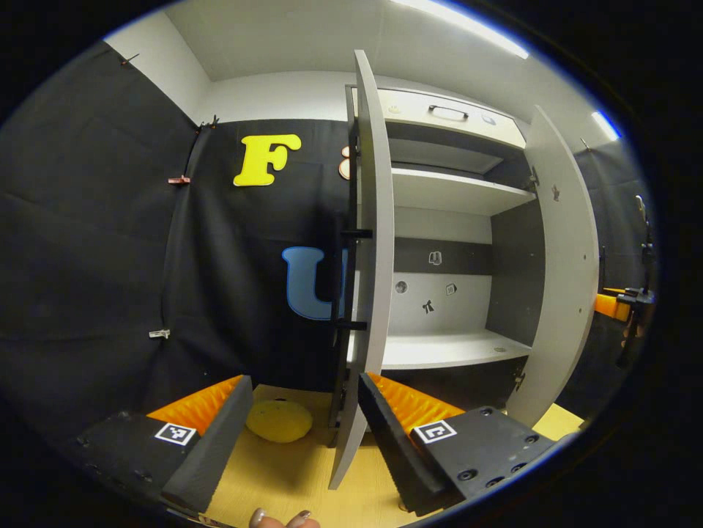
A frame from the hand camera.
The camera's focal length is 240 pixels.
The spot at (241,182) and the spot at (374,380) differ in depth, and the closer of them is the spot at (374,380).
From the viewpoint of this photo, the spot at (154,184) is 588 millimetres away.
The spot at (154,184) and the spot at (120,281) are 426 millimetres apart.
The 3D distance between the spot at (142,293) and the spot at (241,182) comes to 639 millimetres.
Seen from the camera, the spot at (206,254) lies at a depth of 790 millimetres.
